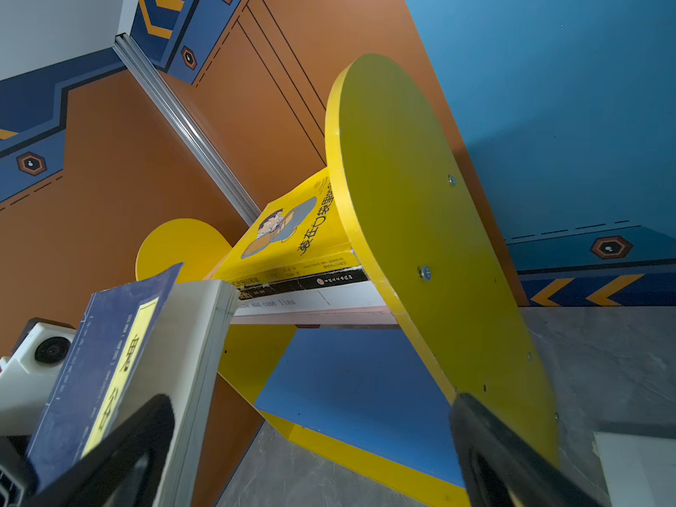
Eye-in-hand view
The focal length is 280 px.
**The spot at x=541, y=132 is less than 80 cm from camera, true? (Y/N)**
Y.

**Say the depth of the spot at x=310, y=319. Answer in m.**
About 0.259 m from the camera.

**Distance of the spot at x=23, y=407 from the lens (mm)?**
It's roughly 186 mm from the lens.

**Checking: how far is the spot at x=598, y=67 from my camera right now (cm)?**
Close to 37.3 cm.

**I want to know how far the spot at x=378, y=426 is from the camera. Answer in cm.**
43.7 cm.

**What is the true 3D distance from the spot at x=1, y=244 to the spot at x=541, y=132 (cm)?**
Approximately 95.4 cm.

